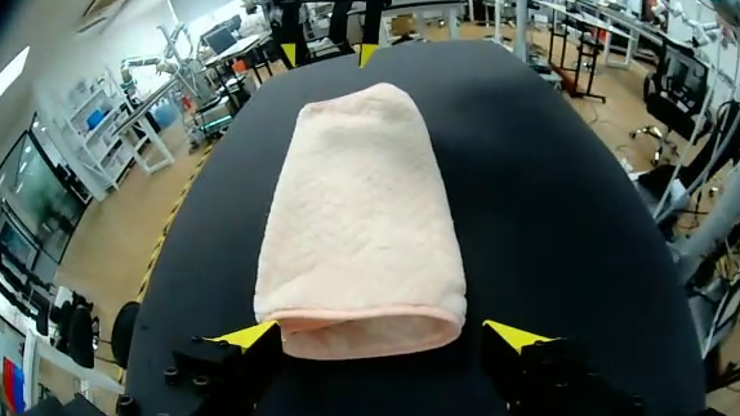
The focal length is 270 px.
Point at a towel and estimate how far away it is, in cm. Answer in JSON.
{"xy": [361, 267], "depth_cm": 19.5}
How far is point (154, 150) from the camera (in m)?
2.491
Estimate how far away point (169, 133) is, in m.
2.741
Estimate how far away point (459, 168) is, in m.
0.297
